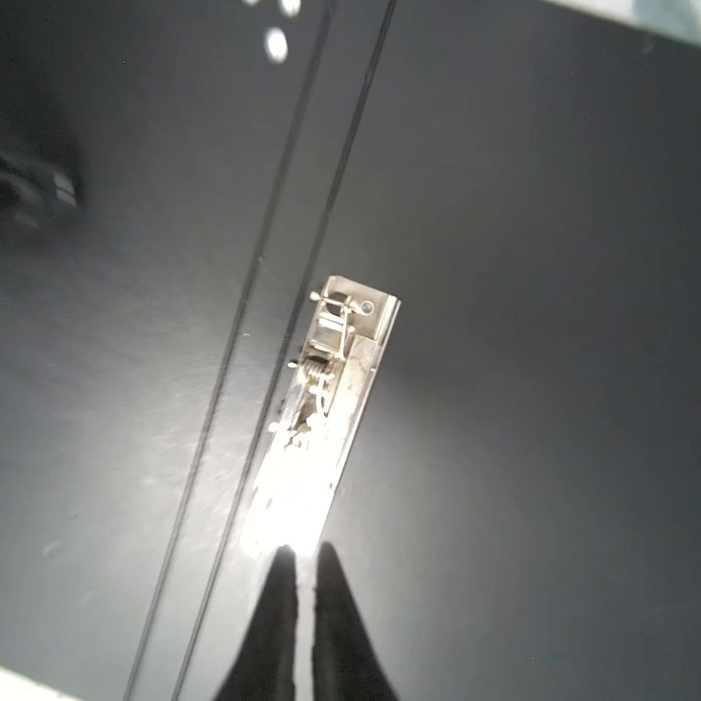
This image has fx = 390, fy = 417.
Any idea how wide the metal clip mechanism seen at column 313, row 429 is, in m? 0.030 meters.
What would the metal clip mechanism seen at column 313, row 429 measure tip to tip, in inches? 4.2 inches.
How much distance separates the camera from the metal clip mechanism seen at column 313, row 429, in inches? 6.0 inches.
